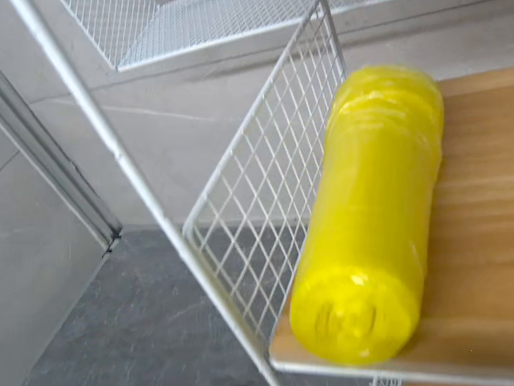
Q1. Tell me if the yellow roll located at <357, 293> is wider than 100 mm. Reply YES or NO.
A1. NO

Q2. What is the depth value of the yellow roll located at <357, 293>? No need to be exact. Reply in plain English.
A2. Close to 154 mm.

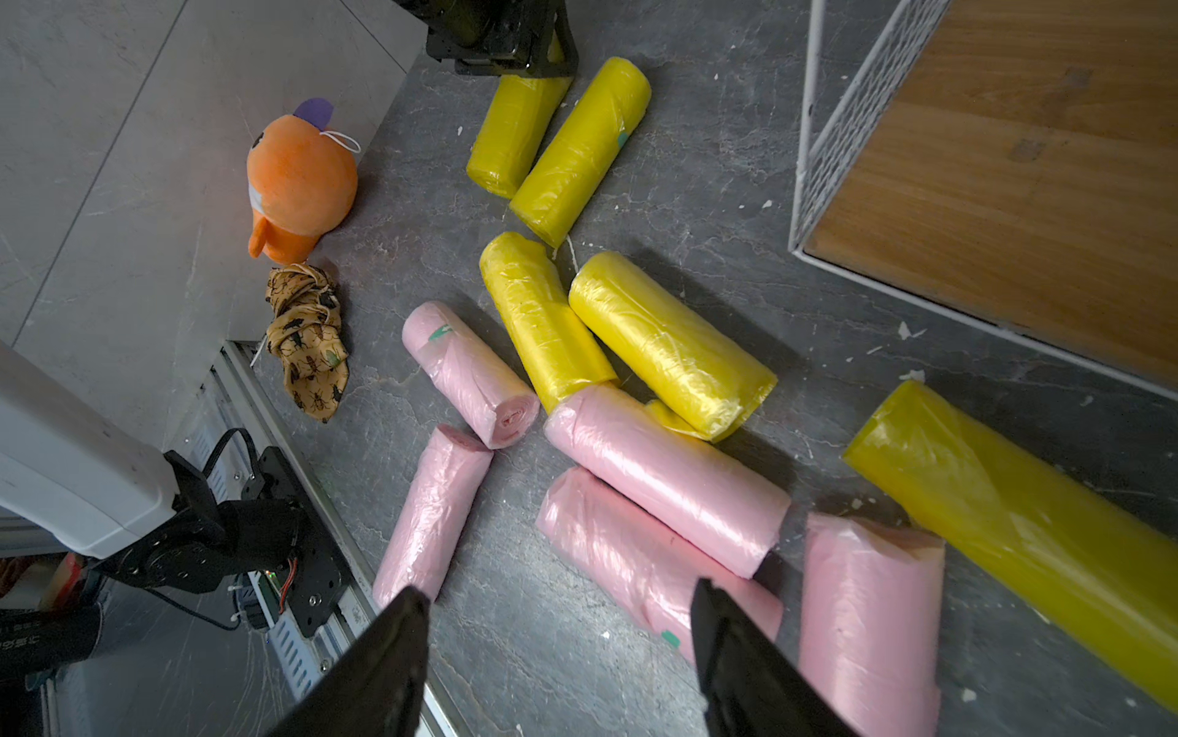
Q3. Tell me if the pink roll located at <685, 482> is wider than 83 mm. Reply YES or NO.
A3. NO

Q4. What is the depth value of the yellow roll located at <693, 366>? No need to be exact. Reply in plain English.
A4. Close to 233 mm.

